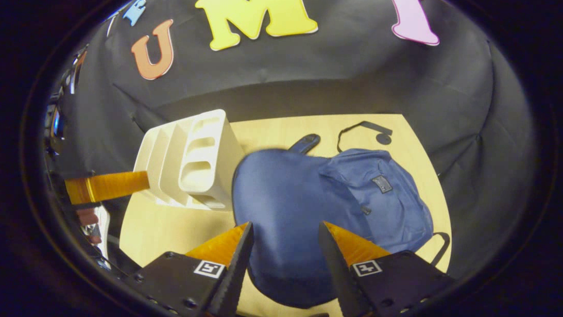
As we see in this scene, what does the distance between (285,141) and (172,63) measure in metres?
0.58

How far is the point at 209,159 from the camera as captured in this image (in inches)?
13.68

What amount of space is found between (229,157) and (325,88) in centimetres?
38.5

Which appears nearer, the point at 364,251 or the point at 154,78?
the point at 364,251

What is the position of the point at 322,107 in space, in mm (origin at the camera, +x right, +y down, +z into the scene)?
(148, -213, 584)

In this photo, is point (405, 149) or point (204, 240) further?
point (405, 149)

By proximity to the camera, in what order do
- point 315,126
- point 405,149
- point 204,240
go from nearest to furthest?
point 204,240
point 405,149
point 315,126

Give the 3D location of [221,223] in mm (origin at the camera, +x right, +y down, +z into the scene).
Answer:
(-163, 199, 410)

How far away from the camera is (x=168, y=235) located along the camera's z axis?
0.40 meters

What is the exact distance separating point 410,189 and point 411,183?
1.9 cm

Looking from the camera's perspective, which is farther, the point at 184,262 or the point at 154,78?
the point at 154,78

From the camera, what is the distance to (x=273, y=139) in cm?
58.2

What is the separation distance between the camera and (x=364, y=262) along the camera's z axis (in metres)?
0.06

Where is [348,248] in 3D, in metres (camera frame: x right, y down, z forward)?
(0.044, 0.065, 0.089)

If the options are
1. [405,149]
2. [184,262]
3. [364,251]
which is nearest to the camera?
[184,262]

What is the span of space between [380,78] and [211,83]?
1.903 feet

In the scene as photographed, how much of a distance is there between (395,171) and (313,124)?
1.130 ft

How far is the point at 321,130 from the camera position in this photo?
1.868ft

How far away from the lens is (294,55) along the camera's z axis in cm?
41.6

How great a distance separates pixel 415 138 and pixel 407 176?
0.855ft

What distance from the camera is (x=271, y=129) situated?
618mm

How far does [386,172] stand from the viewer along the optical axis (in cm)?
35.5

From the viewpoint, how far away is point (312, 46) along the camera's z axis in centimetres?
37.9
